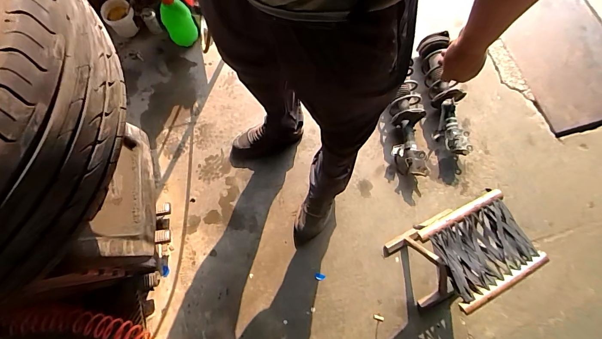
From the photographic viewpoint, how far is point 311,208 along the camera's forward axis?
1138 mm

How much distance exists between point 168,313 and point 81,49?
0.94m

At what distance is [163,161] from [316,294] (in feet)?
2.47

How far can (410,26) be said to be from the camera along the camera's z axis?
0.54 m

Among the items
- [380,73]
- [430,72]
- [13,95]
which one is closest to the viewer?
[13,95]

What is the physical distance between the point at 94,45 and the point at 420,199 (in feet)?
3.49

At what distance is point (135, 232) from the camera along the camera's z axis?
0.84 metres

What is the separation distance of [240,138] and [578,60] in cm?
123.3

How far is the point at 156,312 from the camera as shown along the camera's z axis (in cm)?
107.9

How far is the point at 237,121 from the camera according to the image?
1309 millimetres

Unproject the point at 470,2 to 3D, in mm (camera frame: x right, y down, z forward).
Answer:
(719, -706, 1362)

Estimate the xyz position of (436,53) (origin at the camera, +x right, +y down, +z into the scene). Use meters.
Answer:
(0.508, -0.434, 1.204)

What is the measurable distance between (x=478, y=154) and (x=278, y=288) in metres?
0.88

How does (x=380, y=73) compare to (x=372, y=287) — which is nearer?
(x=380, y=73)

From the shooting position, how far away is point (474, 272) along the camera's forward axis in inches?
34.20

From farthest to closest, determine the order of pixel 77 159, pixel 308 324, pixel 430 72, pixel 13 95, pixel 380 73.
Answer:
pixel 430 72 → pixel 308 324 → pixel 380 73 → pixel 77 159 → pixel 13 95

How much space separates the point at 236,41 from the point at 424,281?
3.197 ft

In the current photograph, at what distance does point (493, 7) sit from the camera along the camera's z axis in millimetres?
460

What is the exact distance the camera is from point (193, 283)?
1.11 meters

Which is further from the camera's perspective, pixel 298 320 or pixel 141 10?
pixel 141 10

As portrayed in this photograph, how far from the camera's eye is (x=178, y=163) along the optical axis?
4.039 feet

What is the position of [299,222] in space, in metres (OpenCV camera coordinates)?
(-0.007, 0.190, 1.156)
